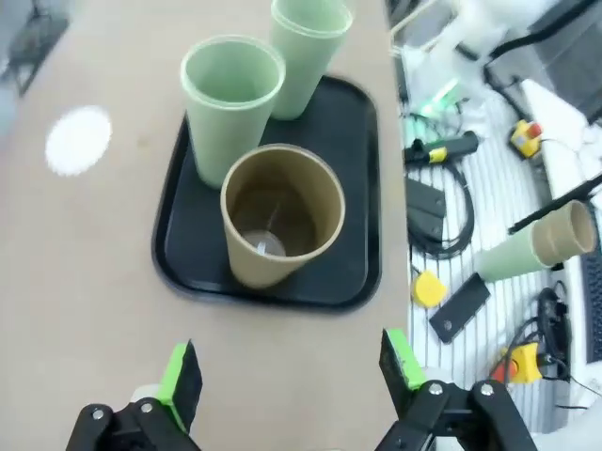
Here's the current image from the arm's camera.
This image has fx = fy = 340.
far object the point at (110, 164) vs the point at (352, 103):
the point at (352, 103)
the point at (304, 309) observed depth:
36.7 cm
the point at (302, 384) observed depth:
34.1 cm
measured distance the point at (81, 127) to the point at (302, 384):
42.2 cm
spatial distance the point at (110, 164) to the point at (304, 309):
29.0 cm
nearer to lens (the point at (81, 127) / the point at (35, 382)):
the point at (35, 382)
